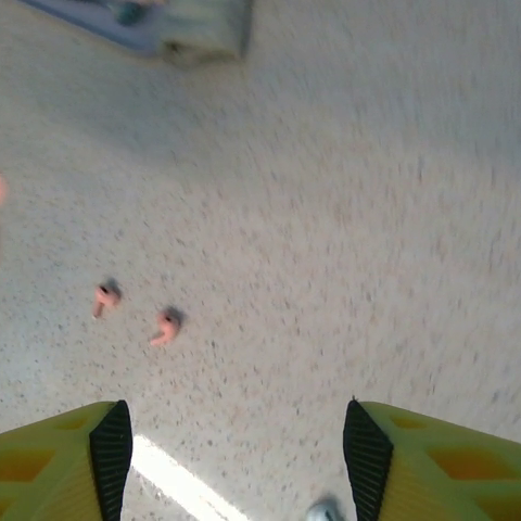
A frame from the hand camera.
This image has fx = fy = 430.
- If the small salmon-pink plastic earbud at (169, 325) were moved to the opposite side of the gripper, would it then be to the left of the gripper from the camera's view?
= no
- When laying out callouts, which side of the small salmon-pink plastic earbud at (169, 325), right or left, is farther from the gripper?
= left
